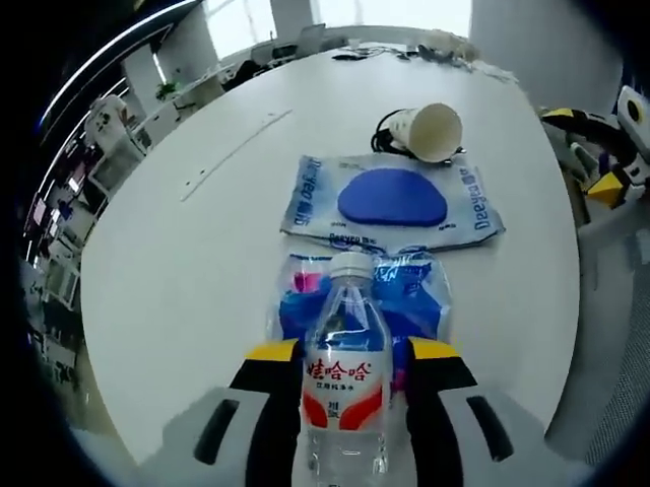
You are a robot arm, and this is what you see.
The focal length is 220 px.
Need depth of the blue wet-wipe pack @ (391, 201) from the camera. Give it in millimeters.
208
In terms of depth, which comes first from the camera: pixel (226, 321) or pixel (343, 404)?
pixel (343, 404)
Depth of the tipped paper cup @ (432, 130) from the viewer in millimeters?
195
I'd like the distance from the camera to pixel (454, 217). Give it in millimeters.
197
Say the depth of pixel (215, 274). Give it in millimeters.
202
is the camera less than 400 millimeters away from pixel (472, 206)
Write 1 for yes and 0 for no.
1
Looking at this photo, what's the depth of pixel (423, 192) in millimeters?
211
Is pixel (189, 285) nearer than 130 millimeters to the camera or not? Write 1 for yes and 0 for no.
0
